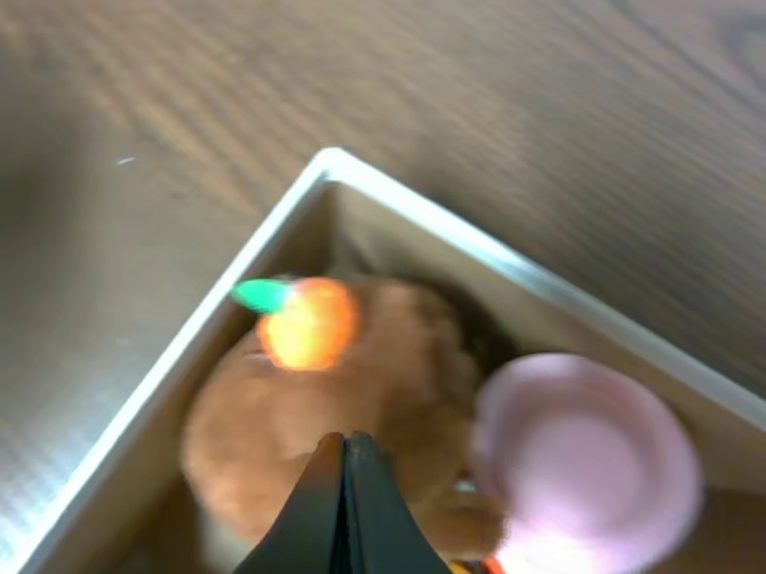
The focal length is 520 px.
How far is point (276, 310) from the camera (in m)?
0.12
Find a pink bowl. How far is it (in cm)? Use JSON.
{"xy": [586, 459], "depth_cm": 15.2}
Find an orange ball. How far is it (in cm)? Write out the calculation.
Position in the image: (305, 334)
Endpoints: (286, 301), (342, 354)
Apparent span = √((342 - 286)² + (354 - 301)²) = 77 px
Actual span ≈ 1.8 cm
Depth = focal length × actual span / apparent span = 520 × 1.8 / 77 = 12.2 cm
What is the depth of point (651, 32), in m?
0.28
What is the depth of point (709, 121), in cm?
26.8
